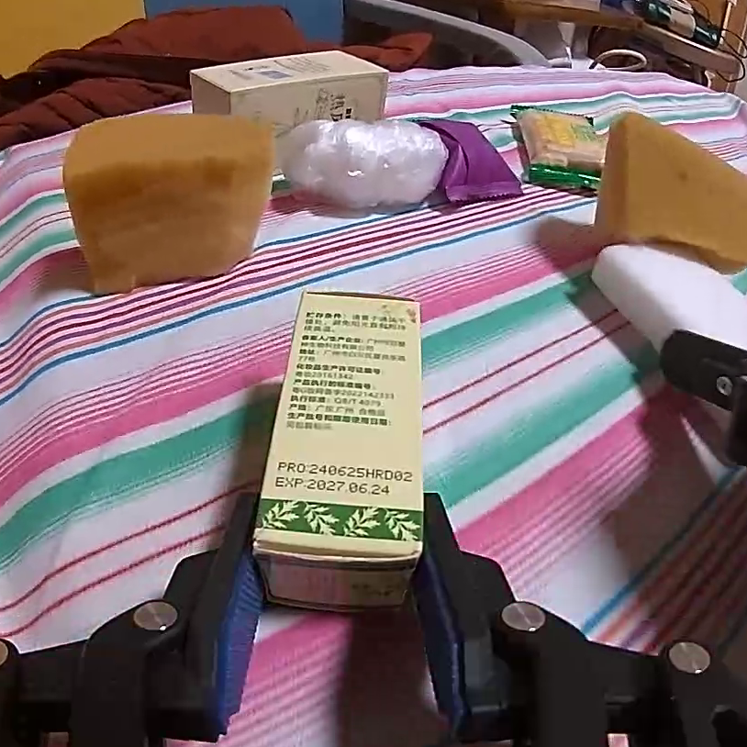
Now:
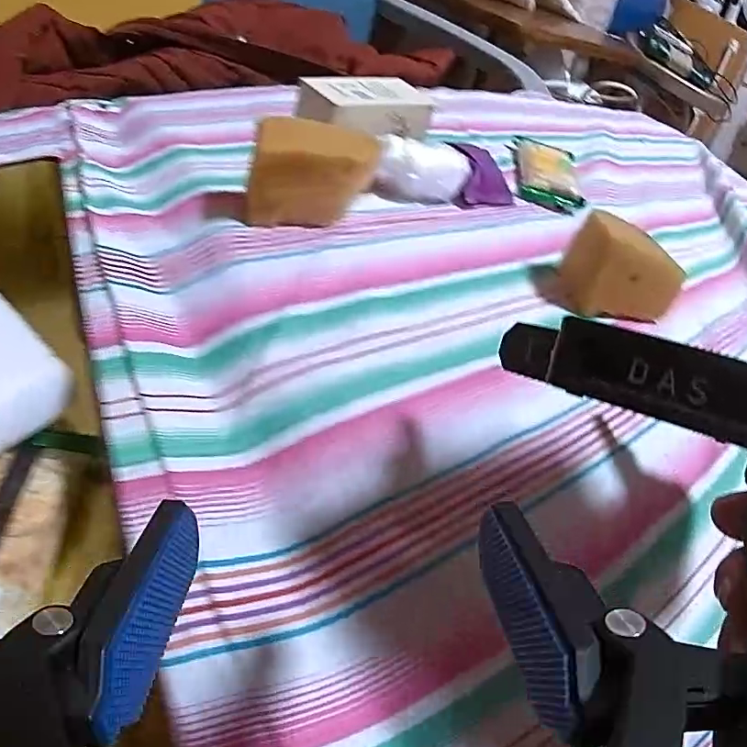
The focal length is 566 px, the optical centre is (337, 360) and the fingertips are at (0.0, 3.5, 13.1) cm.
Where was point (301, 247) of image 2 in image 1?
[160, 320]
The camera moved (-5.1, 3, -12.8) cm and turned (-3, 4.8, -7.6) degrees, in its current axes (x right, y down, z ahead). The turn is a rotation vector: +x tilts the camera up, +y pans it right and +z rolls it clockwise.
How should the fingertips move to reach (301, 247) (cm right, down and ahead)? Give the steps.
Same point in image 1: (160, 320)
Lens distortion: small
With the camera's turn undone = (160, 320) rotated by (3, -4.8, 7.6) degrees = (114, 261)
Parallax in x = 114 - 301 = -187 px
Pixels from centre = 114 - 337 = -223 px
Depth = (focal length * move right - pixels from centre * move ahead) / parallax = (566 * (-5.1) - (-223) * (-12.8)) / (-187) = (-2886.6 - 2854.4) / (-187) = -5741 / (-187) = 30.7 cm
Right of the camera = (x - centre x) * depth / focal length = (301 - 337) * 30.7 / 566 = -2.0 cm
Down from the camera = (y - centre y) * depth / focal length = (247 - 360) * 30.7 / 566 = -6.1 cm
Offset = (right, down, depth) - fingertips = (-2.0, -6.1, 30.7) - (0.0, 3.5, 13.1) = (-2.0, -9.6, 17.6) cm
Is that point where the fingertips would close? no
